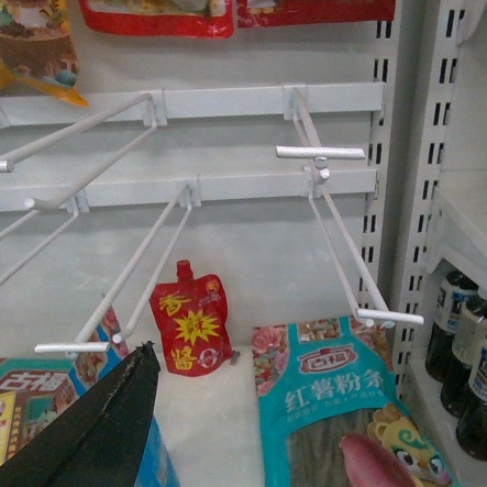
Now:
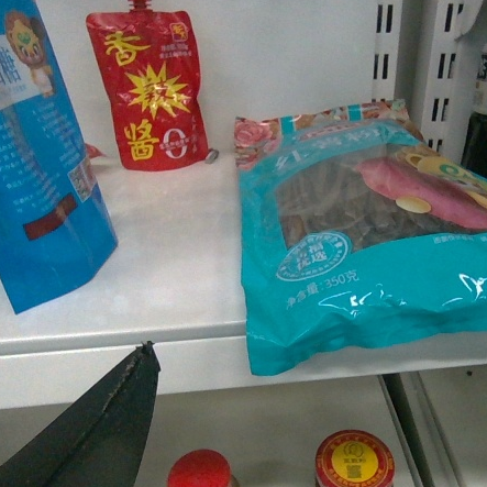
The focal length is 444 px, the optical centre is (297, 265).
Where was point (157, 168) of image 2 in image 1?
[195, 374]
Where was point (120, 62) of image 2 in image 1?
[169, 312]
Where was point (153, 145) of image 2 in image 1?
[192, 361]
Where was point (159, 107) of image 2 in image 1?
[197, 336]
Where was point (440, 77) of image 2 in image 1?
[410, 292]
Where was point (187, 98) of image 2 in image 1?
[217, 326]
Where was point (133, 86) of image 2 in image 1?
[178, 326]
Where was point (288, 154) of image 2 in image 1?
[294, 391]
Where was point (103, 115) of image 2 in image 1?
[151, 327]
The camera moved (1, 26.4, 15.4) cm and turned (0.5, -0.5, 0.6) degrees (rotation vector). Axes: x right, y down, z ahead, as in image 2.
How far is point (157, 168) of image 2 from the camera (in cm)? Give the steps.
In image 1: (195, 374)
Lens distortion: small
With the camera's turn undone = (195, 374) rotated by (-0.5, 0.5, -0.6) degrees = (200, 379)
Disparity in y = 379 - 168 = 211 px
Pixels from centre = 379 - 265 = 114 px
Depth = (focal length * move down - pixels from centre * move ahead) / disparity = (444 * 26.4 - 114 * 15.4) / 211 = (11721.6 - 1755.6) / 211 = 9966 / 211 = 47.2 cm
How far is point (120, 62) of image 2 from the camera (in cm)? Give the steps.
In image 1: (169, 312)
Lens distortion: small
With the camera's turn undone = (169, 312) rotated by (-0.5, 0.5, -0.6) degrees = (174, 317)
Disparity in y = 317 - 62 = 255 px
Pixels from centre = 317 - 265 = 52 px
Depth = (focal length * move down - pixels from centre * move ahead) / disparity = (444 * 26.4 - 52 * 15.4) / 255 = (11721.6 - 800.8) / 255 = 10920.8 / 255 = 42.8 cm
